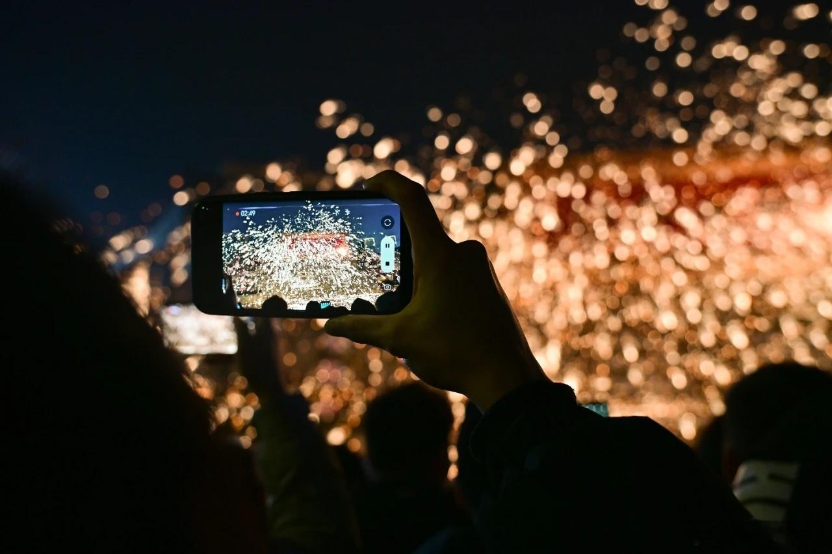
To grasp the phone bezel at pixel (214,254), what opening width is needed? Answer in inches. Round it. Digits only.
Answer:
3
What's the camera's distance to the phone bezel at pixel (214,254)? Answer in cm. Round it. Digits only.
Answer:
87
